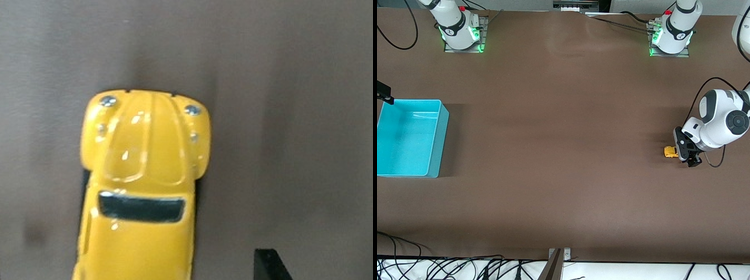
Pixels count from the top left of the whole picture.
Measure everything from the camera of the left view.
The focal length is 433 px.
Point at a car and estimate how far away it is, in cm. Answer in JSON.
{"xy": [138, 216], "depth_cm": 14.7}
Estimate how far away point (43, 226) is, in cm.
17.5
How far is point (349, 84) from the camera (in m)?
0.175
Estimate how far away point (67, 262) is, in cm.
17.6
